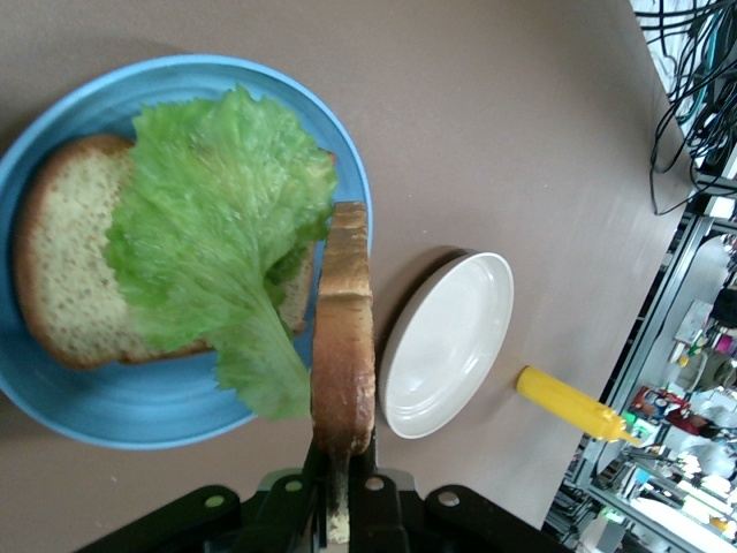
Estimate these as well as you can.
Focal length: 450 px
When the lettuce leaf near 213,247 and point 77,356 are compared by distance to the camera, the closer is the lettuce leaf near 213,247.
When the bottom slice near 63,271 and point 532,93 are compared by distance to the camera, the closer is the bottom slice near 63,271.
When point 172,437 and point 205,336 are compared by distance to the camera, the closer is point 205,336.
